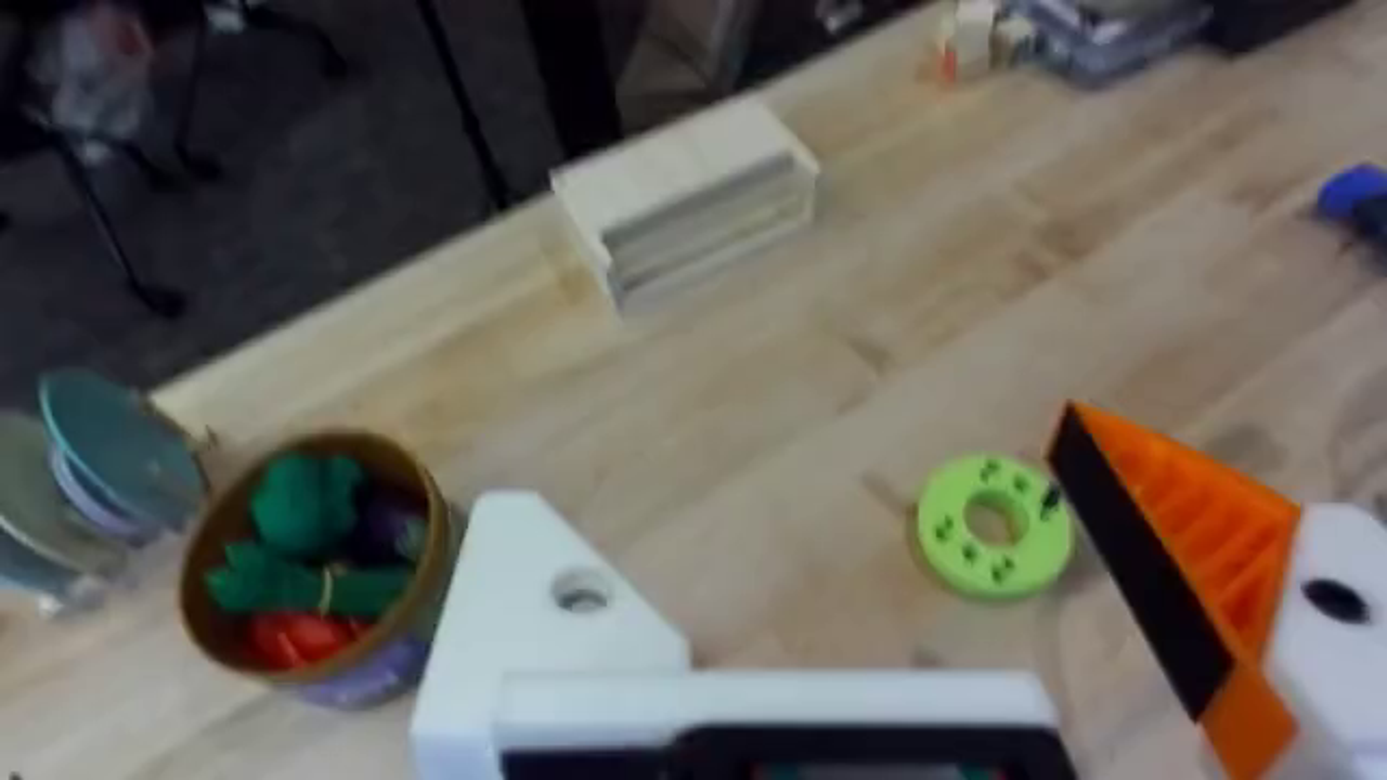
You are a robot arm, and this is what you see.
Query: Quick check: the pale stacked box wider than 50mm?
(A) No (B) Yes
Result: (B) Yes
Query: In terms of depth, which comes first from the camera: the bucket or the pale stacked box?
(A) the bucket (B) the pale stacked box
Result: (A) the bucket
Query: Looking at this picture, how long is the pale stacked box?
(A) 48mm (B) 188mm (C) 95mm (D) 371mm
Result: (B) 188mm
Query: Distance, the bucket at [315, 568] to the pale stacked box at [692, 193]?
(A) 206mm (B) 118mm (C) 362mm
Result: (C) 362mm
